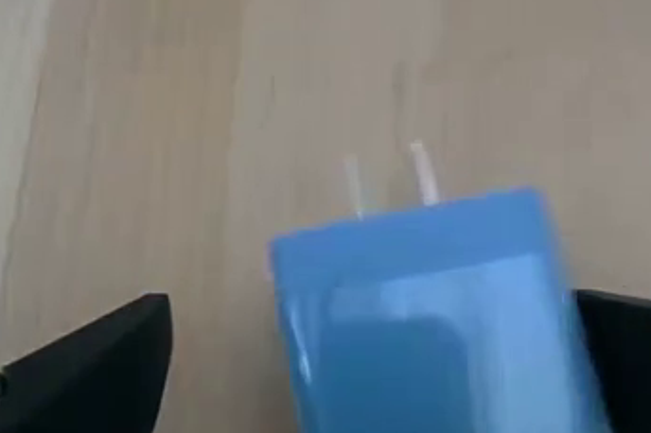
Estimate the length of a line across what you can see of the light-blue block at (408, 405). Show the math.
True size ≈ 4.4 cm
Opposite edges: (299, 426), (593, 370)
Size in the image = √((593 - 299)² + (426 - 370)²) = 299 px
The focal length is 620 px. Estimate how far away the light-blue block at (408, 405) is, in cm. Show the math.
Depth = focal length × true size / size in the image = 620 × 4.4 / 299 = 9.1 cm
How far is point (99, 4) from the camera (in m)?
0.151
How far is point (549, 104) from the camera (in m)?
0.134
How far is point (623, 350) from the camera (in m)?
0.090
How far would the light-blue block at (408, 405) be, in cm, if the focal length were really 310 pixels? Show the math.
Depth = focal length × true size / size in the image = 310 × 4.4 / 299 = 4.6 cm
